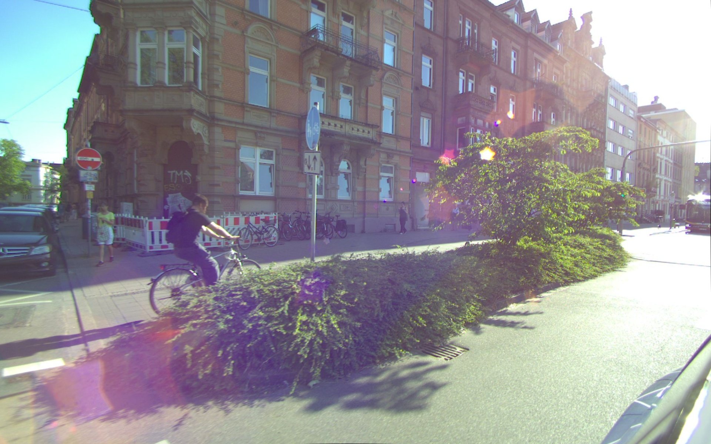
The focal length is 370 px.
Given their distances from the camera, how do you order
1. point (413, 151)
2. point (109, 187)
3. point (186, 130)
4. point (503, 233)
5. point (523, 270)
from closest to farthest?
point (523, 270)
point (503, 233)
point (186, 130)
point (413, 151)
point (109, 187)

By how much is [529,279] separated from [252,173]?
39.7 ft

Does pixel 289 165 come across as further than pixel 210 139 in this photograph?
Yes

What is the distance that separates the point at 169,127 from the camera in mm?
14546

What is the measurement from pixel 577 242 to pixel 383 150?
11911 mm

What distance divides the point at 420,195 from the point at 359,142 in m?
7.46

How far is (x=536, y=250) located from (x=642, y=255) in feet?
26.0

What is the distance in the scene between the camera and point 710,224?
3220 centimetres

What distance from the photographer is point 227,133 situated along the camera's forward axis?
48.5ft

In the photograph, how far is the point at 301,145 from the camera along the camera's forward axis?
55.8ft

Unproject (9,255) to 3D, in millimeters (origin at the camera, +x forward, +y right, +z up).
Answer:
(7540, -6997, -734)

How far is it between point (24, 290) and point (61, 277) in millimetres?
1344

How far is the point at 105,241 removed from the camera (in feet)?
31.6

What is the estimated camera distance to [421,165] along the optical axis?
74.3ft

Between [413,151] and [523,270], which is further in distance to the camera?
[413,151]

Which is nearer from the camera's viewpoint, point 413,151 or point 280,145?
point 280,145

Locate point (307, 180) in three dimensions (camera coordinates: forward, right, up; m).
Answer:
(17.36, -2.04, 1.69)

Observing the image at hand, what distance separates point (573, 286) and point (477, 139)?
3571 millimetres

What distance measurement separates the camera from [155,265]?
5.04 meters

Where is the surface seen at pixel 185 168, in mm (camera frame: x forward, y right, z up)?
(14763, -6624, 1896)

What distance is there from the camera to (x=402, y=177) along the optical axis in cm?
2136

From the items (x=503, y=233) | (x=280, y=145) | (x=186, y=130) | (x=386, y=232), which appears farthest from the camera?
(x=386, y=232)

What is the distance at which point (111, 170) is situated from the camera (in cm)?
2192
